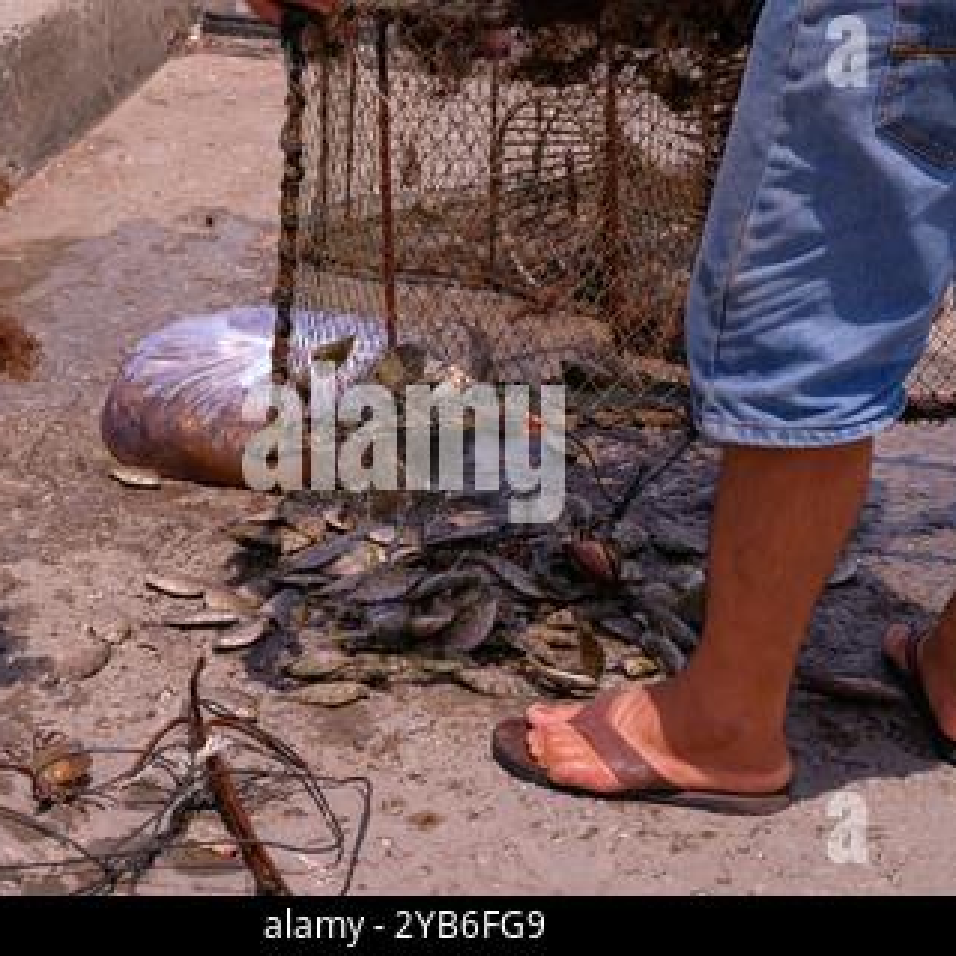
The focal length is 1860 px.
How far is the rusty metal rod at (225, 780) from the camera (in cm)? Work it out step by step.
Opposite edges: (194, 664), (278, 895)
Actual size: about 35.3 cm
Size in pixels = sqrt((278 - 194)^2 + (895 - 664)^2) = 246 px
Depth = focal length * actual size / size in pixels = 1860 * 35.3 / 246 = 266.9 cm
